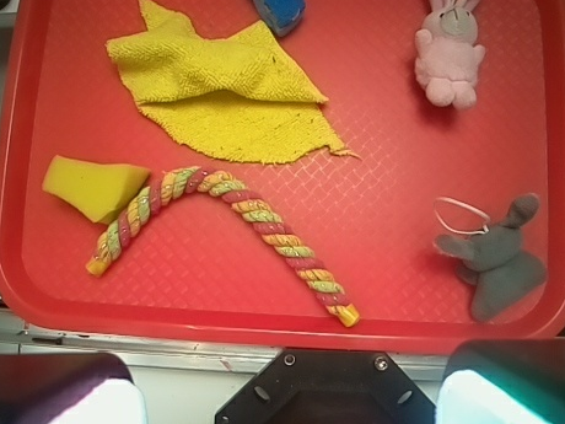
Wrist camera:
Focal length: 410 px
Question: Is it wrong to say the small gray plush animal @ (498, 263) isn't to the left of the yellow sponge wedge @ (91, 188)?
Answer: no

Question: Suppose the image is mirrored across its vertical midline. Is the shallow red plastic tray @ (393, 300) then right or left of centre?
Answer: left

Question: To bring the yellow sponge wedge @ (91, 188) to the middle of the view, should the image content be dragged right or left?
Answer: right

Question: Which half of the photo would you search to find the small gray plush animal @ (498, 263), left or right?
Answer: right

